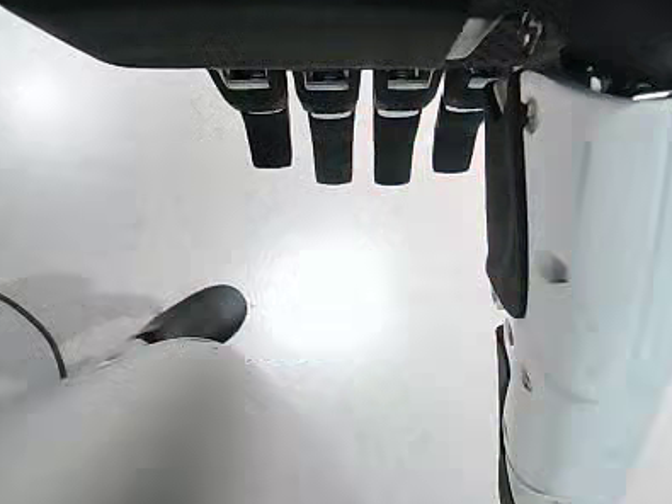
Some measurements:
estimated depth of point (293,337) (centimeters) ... 74.2
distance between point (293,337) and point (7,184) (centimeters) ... 40.1
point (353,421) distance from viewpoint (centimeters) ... 74.5
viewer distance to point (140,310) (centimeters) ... 71.5
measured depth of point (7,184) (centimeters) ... 69.7
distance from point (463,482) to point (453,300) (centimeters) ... 24.4
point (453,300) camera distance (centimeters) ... 78.3
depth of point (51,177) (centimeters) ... 70.6
